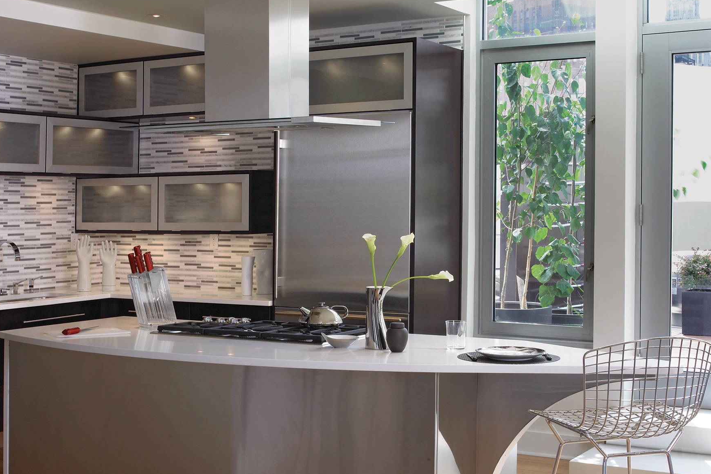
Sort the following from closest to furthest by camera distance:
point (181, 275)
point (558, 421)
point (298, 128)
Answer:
point (558, 421) < point (298, 128) < point (181, 275)

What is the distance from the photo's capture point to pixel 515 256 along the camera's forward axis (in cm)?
542

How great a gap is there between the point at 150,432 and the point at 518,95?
10.4 ft

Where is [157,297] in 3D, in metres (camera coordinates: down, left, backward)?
(0.29, 0.96, -4.04)

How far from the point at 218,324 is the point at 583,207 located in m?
2.51

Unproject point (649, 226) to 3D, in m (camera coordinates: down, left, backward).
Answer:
(-0.06, -1.77, -5.10)

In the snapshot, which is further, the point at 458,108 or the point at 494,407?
the point at 458,108

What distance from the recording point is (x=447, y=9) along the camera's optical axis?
5.22m

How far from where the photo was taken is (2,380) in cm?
509

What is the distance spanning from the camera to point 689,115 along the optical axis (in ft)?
16.4

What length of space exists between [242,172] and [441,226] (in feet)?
4.53

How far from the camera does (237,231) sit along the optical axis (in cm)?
557

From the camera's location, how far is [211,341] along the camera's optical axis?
358 centimetres

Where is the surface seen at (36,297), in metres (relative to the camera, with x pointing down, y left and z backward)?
(0.40, 2.09, -5.48)

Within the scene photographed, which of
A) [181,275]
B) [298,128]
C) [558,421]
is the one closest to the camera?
[558,421]

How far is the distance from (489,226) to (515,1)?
4.75 feet

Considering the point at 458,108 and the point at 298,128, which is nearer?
the point at 298,128

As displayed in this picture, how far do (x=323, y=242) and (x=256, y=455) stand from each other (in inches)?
75.5

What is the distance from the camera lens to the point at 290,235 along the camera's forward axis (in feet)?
17.0

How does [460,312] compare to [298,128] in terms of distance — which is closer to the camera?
[298,128]

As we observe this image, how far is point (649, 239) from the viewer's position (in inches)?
201

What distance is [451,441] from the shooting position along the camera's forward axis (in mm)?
3197

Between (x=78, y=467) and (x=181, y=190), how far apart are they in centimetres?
242
